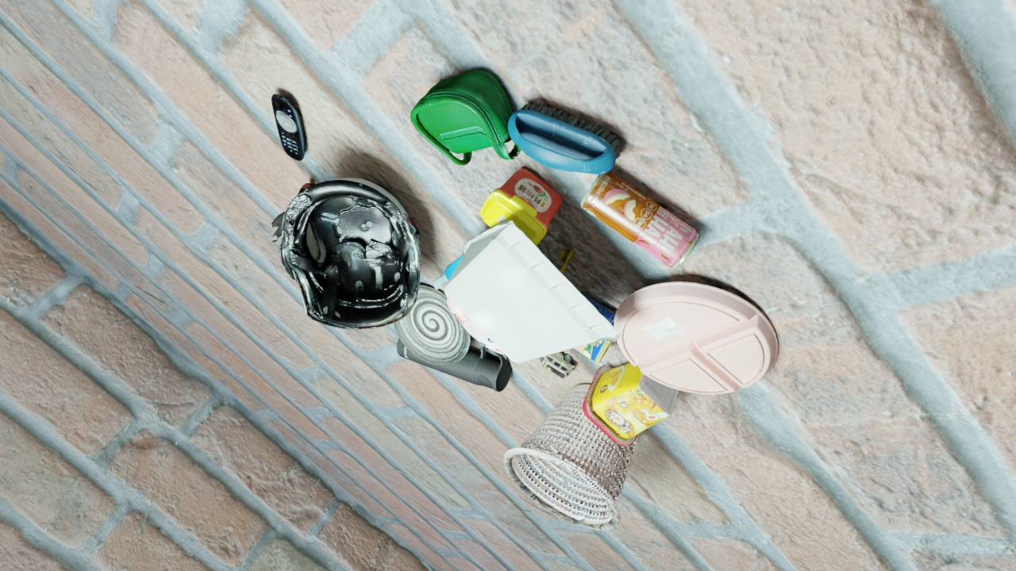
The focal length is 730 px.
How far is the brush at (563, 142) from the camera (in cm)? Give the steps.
Edges: (508, 120), (614, 163)
True size parallel to the image plane ≈ 13.9 cm
Size in pixels = √((614 − 508)² + (163 − 120)²) = 114 px
Distance = focal length × true size / size in pixels = 730 × 13.9 / 114 = 89.0 cm
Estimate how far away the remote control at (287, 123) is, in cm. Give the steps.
Edges: (284, 94), (297, 160)
True size parallel to the image plane ≈ 11.2 cm
Size in pixels = √((297 − 284)² + (160 − 94)²) = 67 px
Distance = focal length × true size / size in pixels = 730 × 11.2 / 67 = 122.0 cm
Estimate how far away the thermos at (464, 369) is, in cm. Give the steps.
Edges: (398, 340), (510, 377)
True size parallel to the image plane ≈ 24.0 cm
Size in pixels = √((510 − 398)² + (377 − 340)²) = 118 px
Distance = focal length × true size / size in pixels = 730 × 24.0 / 118 = 148.5 cm
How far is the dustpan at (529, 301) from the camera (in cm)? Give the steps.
Edges: (471, 239), (578, 348)
True size parallel to the image plane ≈ 22.7 cm
Size in pixels = √((578 − 471)² + (348 − 239)²) = 153 px
Distance = focal length × true size / size in pixels = 730 × 22.7 / 153 = 108.3 cm
